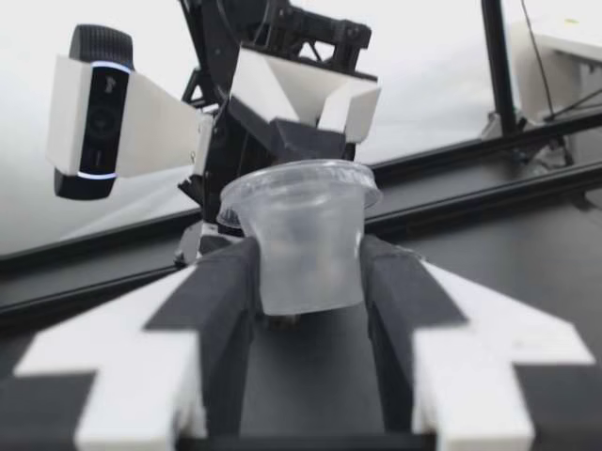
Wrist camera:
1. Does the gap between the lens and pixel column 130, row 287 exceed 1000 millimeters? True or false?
False
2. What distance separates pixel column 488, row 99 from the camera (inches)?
32.7 inches
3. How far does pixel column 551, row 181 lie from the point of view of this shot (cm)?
60.2 centimeters
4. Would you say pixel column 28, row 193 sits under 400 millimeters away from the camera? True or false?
False
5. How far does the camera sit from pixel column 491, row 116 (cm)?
77.2 centimeters
